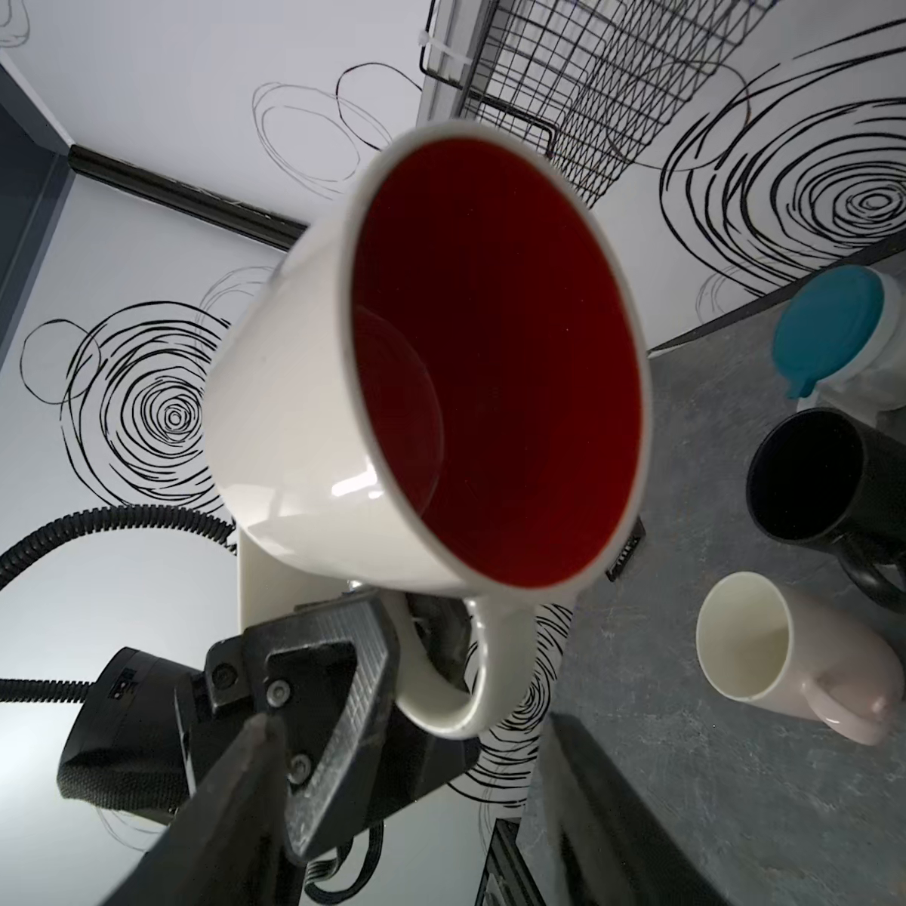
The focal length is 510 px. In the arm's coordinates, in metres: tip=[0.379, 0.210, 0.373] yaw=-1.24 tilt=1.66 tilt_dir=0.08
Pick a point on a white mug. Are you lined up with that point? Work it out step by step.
White mug: pixel (768, 624)
Going straight down, the gripper lands: right of the image
Offset right in the image: about -0.025 m
Offset up in the image: about 0.251 m
Image right, in the arm's axes = (cos(yaw), sin(yaw)) = (cos(-1.24), sin(-1.24)) = (0.325, -0.946)
Image up, in the arm's axes = (-sin(yaw), cos(yaw)) = (0.946, 0.325)
Move = offset right * image right + offset up * image up = -0.025 * (0.325, -0.946) + 0.251 * (0.946, 0.325) = (0.229, 0.105) m
Goal = tip + move = (0.379, 0.210) + (0.229, 0.105) = (0.608, 0.315) m
Length of the move = sqrt(0.229^2 + 0.105^2) = 0.252 m
Lined up (within 0.02 m)? 0.252 >= 0.02, so no
